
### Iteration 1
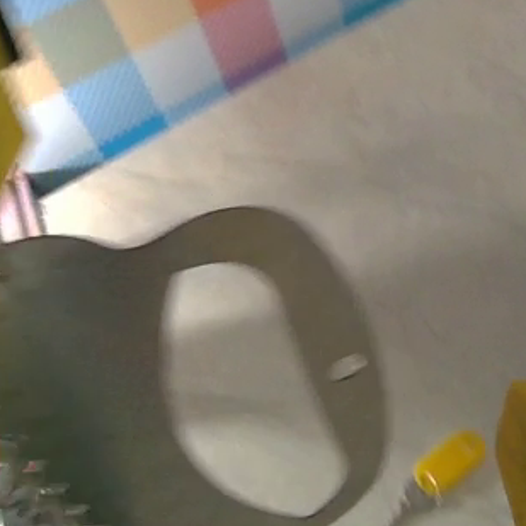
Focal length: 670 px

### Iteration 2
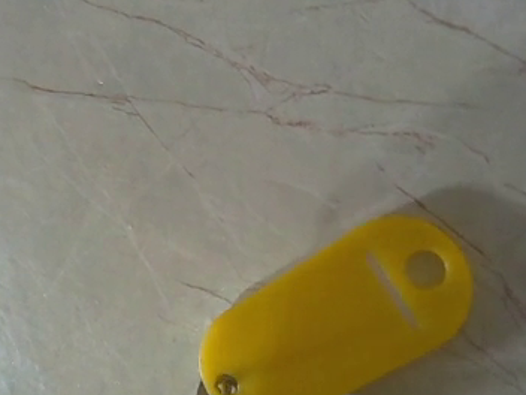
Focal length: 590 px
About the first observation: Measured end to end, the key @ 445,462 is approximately 7 centimetres.
